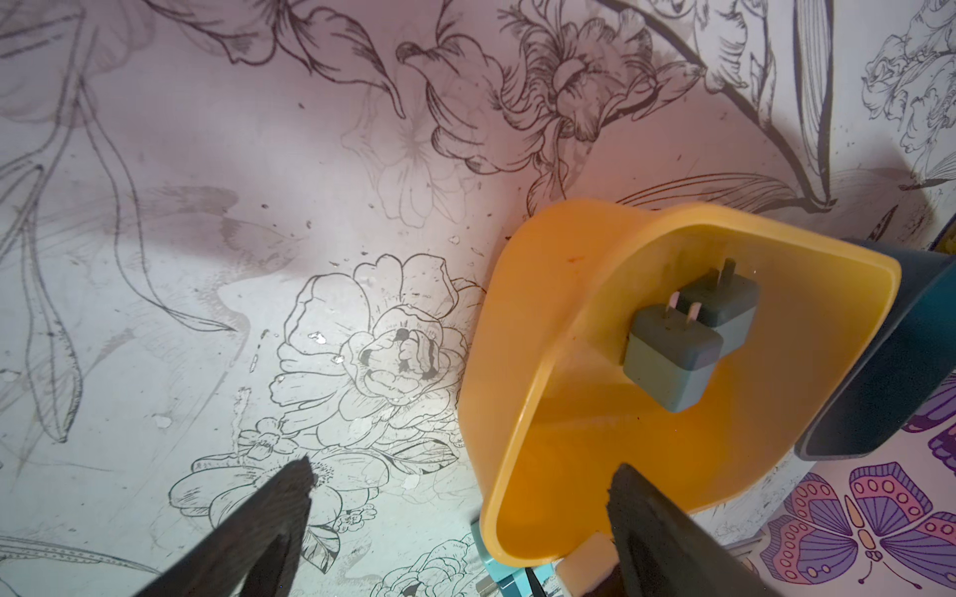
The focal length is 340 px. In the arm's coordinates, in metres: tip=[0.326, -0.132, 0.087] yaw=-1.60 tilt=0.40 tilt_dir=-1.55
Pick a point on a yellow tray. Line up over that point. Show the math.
Yellow tray: at (555, 417)
Spot straight below the gripper: (400, 338)
Offset right in the image ≈ 0.098 m
Offset up in the image ≈ -0.083 m
Image right, in the arm's axes = (cos(yaw), sin(yaw)) = (cos(-1.60), sin(-1.60)) = (-0.029, -1.000)
Image up, in the arm's axes = (-sin(yaw), cos(yaw)) = (1.000, -0.029)
Move = offset right · image right + offset up · image up = 0.098 · (-0.029, -1.000) + (-0.083) · (1.000, -0.029) = (-0.086, -0.096) m
Target = tip + move = (0.326, -0.132) + (-0.086, -0.096) = (0.240, -0.228) m
Distance to move = √((-0.086)² + (-0.096)²) = 0.129 m
Lined up before the move (within 0.02 m)? 0.129 ≥ 0.02, so no
